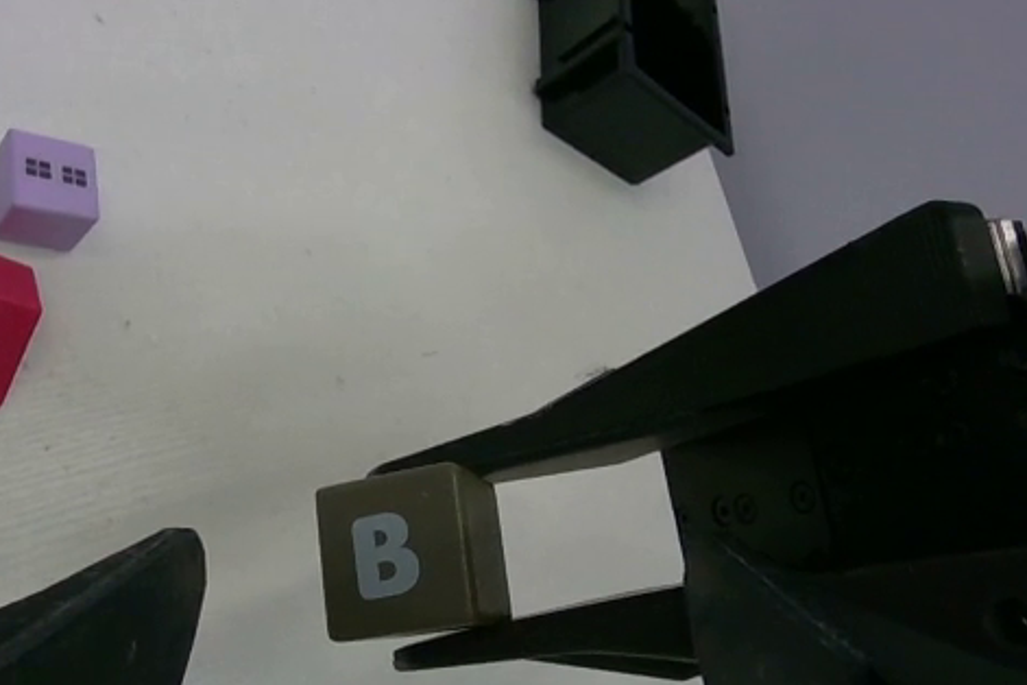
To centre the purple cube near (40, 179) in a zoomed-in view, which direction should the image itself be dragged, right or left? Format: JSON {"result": "right"}
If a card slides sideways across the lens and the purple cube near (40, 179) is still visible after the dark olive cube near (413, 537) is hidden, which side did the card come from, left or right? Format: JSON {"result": "right"}
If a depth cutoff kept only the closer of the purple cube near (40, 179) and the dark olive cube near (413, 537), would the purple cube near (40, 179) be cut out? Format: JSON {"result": "yes"}
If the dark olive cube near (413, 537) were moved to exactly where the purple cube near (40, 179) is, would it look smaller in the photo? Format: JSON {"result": "yes"}
